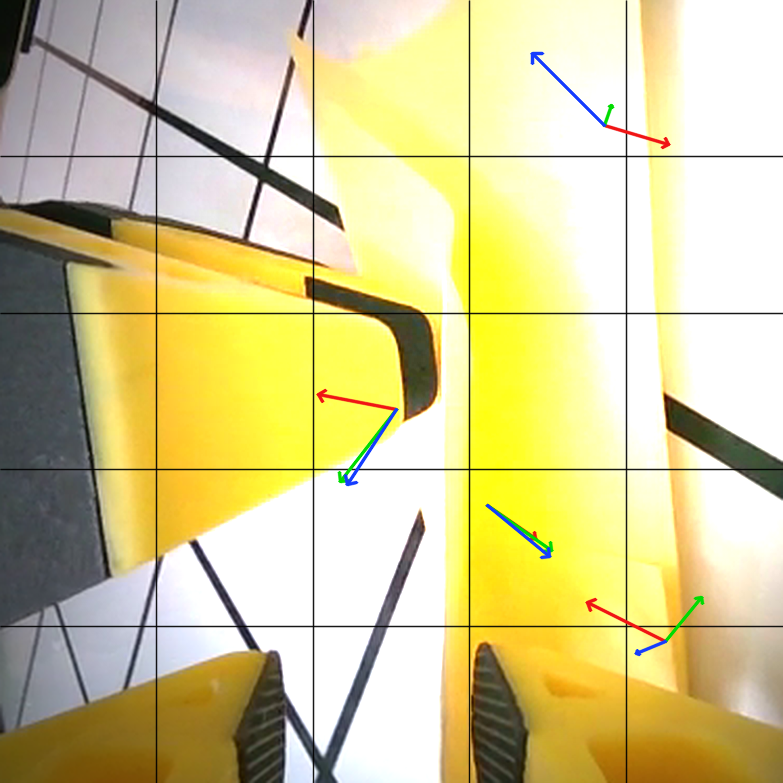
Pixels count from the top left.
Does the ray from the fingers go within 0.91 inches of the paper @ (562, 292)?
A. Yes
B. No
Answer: B. No
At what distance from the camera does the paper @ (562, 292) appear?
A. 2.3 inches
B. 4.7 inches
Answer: B. 4.7 inches
